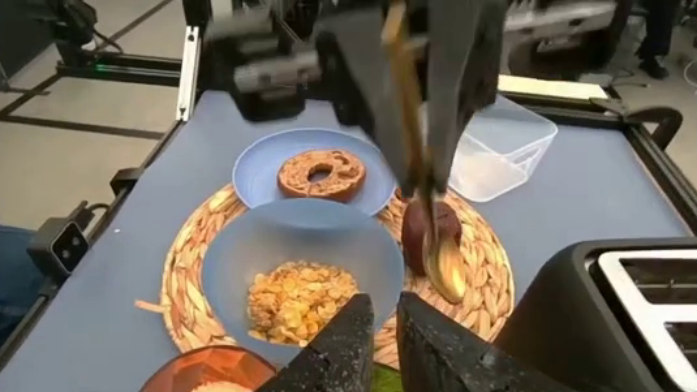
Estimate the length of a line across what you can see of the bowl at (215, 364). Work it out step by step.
Real span ≈ 6.8 cm
Edges: (152, 375), (269, 364)
Span in pixels = √((269 - 152)² + (375 - 364)²) = 118 px
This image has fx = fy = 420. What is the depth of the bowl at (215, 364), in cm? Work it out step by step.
Distance = focal length × real span / span in pixels = 420 × 6.8 / 118 = 24.2 cm
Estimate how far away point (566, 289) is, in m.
0.244
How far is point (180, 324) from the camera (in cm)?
38.0
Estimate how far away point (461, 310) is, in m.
0.415
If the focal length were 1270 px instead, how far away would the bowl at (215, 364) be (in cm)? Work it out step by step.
Distance = focal length × real span / span in pixels = 1270 × 6.8 / 118 = 73.2 cm
